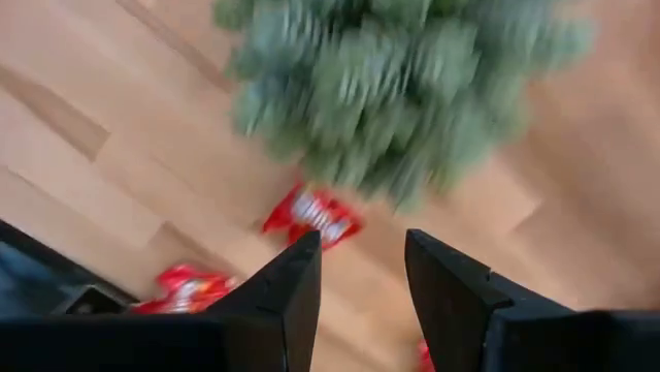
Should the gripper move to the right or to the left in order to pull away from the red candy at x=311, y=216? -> right
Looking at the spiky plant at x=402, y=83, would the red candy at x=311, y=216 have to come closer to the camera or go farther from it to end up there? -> closer
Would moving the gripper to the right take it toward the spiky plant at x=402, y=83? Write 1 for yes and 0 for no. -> 1
